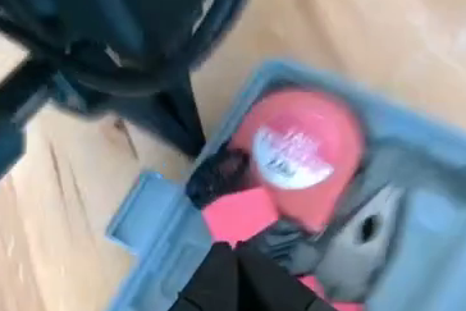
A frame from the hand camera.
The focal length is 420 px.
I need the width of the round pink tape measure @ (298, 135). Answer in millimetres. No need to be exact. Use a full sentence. The estimated width of the round pink tape measure @ (298, 135) is 55mm.
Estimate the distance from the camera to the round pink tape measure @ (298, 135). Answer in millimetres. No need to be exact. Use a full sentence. The round pink tape measure @ (298, 135) appears at a camera distance of 181mm.
